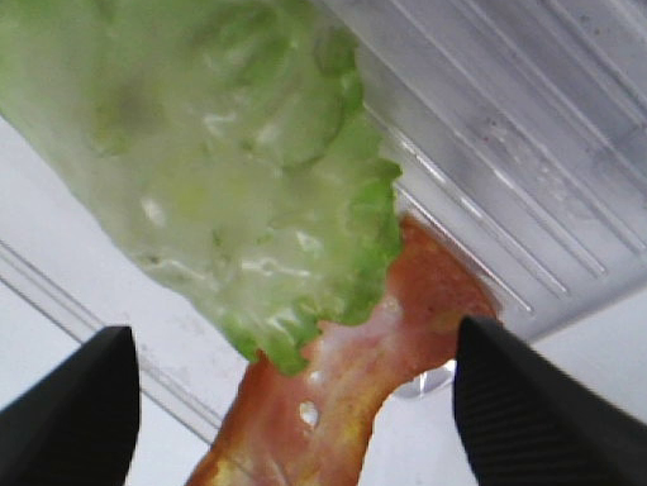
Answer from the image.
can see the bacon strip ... Yes
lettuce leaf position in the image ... [219, 141]
